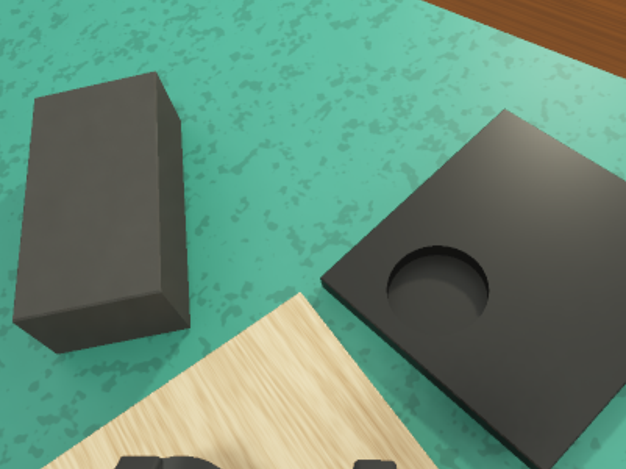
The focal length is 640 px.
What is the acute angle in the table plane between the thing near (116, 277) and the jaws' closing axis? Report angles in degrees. 81
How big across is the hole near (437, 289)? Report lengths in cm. 4
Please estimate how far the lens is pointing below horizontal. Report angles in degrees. 56
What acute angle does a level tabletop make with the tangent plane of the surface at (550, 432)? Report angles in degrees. 0
